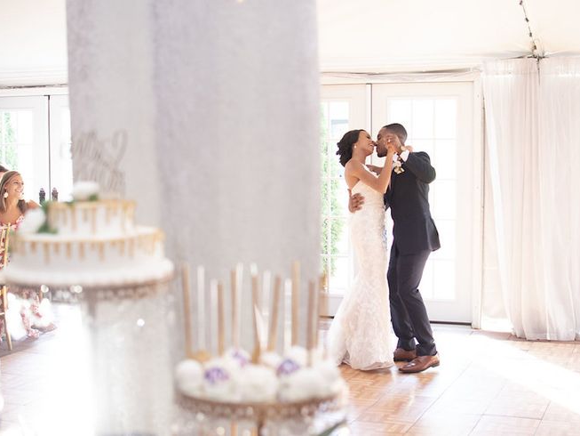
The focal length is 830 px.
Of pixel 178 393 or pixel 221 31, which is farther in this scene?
pixel 221 31

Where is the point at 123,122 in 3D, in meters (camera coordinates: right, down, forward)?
(-0.53, -0.31, 2.67)

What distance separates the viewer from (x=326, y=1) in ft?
18.0

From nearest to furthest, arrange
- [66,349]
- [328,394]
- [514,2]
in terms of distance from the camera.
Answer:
[328,394]
[514,2]
[66,349]

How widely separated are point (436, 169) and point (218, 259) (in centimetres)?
512

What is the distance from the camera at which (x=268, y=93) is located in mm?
2579

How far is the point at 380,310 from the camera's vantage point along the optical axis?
585 centimetres

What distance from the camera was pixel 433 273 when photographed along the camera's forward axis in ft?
24.6

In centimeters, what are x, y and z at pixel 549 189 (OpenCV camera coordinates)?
(216, -24, 691)

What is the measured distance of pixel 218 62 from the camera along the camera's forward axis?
2.57m

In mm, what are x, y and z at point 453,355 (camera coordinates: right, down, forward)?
(1242, 1043, 6310)

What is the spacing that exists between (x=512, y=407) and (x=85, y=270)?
3472mm

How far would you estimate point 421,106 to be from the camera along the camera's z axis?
24.5 feet

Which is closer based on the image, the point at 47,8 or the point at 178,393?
the point at 178,393

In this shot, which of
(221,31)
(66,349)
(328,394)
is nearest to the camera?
(328,394)

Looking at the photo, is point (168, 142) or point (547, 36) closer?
point (168, 142)

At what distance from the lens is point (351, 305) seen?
234 inches

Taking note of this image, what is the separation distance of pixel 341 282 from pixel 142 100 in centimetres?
534

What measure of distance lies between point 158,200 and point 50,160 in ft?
21.4

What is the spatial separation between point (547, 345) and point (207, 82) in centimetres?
496

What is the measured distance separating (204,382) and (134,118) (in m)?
1.04

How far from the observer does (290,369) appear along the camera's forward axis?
6.44 feet

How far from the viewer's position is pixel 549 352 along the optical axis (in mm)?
6427
